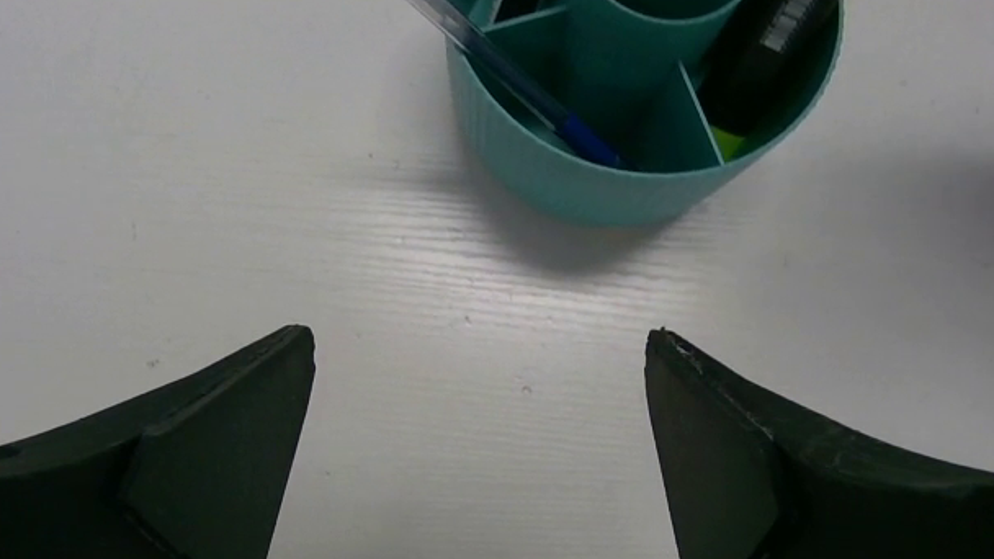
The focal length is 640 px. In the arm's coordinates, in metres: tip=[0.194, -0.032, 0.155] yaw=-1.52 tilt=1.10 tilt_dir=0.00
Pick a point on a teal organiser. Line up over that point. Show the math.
Teal organiser: at (618, 41)
Spot straight below the gripper: (460, 375)
Gap right in the image ≈ 0.049 m
Gap up in the image ≈ 0.107 m
Image right, in the arm's axes = (cos(yaw), sin(yaw)) = (cos(-1.52), sin(-1.52)) = (0.051, -0.999)
Image up, in the arm's axes = (-sin(yaw), cos(yaw)) = (0.999, 0.051)
Move = gap right * image right + gap up * image up = 0.049 * (0.051, -0.999) + 0.107 * (0.999, 0.051) = (0.109, -0.043) m
New position = tip + move = (0.194, -0.032) + (0.109, -0.043) = (0.303, -0.075) m
Length of the move = sqrt(0.109^2 + (-0.043)^2) = 0.117 m
Lined up before moving (within 0.02 m)? 0.117 >= 0.02, so no
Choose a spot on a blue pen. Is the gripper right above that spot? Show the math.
Blue pen: at (434, 5)
Spot straight below the gripper: (460, 375)
Gap right in the image ≈ -0.013 m
Gap up in the image ≈ 0.116 m
Image right, in the arm's axes = (cos(yaw), sin(yaw)) = (cos(-1.52), sin(-1.52)) = (0.051, -0.999)
Image up, in the arm's axes = (-sin(yaw), cos(yaw)) = (0.999, 0.051)
Move = gap right * image right + gap up * image up = -0.013 * (0.051, -0.999) + 0.116 * (0.999, 0.051) = (0.115, 0.019) m
New position = tip + move = (0.194, -0.032) + (0.115, 0.019) = (0.309, -0.013) m
Length of the move = sqrt(0.115^2 + 0.019^2) = 0.117 m
Lined up (within 0.02 m)? 0.117 >= 0.02, so no
